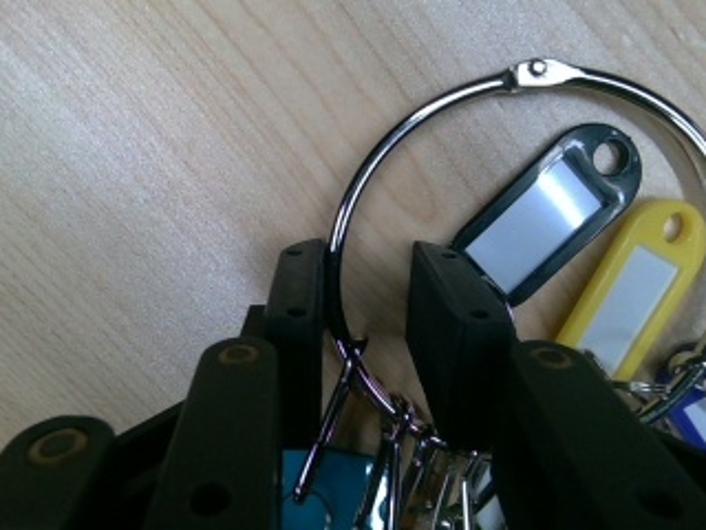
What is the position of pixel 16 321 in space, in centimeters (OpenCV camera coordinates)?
(-7.9, 1.3, 10.8)

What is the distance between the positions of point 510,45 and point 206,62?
0.209ft

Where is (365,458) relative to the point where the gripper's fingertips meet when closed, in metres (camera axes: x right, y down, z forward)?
(0.000, 0.040, 0.003)

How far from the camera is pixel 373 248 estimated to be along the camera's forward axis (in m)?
0.109

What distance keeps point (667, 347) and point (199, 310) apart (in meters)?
0.111

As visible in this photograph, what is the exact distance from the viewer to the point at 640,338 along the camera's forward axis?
0.111 meters

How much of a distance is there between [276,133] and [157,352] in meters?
0.058

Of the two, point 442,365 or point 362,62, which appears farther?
point 362,62

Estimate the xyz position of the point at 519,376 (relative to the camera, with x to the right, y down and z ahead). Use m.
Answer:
(0.022, 0.015, 0.066)

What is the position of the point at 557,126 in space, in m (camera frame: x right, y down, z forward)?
(0.044, -0.030, 0.105)

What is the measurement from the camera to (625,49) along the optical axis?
0.103m

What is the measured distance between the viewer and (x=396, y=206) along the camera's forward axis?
0.107 m

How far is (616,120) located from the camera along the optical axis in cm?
10.6

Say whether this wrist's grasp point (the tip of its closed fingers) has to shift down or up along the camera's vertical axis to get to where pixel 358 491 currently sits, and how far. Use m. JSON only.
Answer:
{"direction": "down", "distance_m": 0.047}

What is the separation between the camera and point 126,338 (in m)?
0.110

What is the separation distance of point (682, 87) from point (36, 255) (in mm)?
146

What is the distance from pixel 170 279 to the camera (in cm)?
10.8

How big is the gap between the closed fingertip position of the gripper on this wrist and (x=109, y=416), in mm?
70

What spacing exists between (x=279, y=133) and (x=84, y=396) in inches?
3.08

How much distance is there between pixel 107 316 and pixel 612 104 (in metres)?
0.122

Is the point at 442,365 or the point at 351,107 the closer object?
the point at 442,365

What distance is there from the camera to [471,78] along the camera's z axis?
102 millimetres

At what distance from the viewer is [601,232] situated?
0.109 meters

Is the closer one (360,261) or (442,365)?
(442,365)

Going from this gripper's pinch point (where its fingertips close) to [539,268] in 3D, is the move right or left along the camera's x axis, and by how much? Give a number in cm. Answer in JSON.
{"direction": "right", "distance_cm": 3.8}
